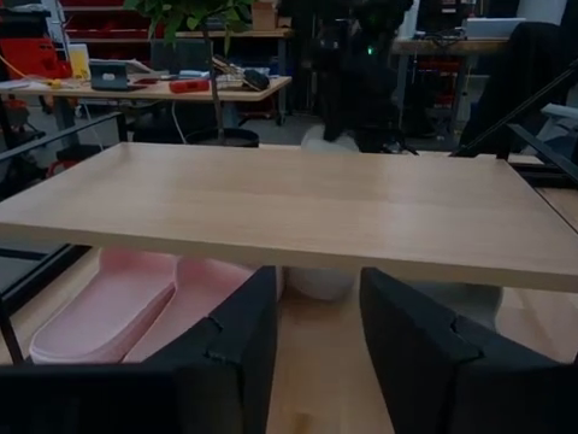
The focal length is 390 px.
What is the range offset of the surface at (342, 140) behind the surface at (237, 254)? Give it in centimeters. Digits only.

31.9

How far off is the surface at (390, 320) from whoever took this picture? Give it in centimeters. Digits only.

8.1

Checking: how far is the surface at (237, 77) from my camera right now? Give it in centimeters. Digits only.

232.7

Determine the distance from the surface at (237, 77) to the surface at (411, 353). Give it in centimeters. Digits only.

243.4

